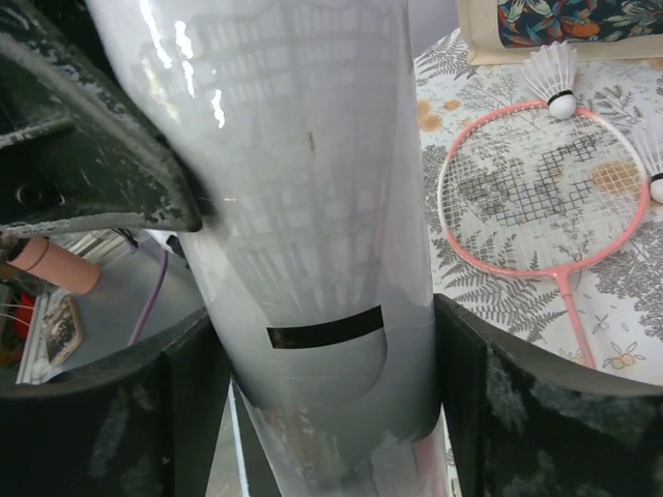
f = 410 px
Tell me how far into the scene the tube @ (312, 207) sits, measured from the camera. Measure in cm. Number only.

7.7

Please estimate how far the tube @ (312, 207) lies from point (608, 174). Measure in cm. Number only.

44.0

Judging from the image, how far is point (87, 221) from point (149, 406) (cm)? Number only.

4.6

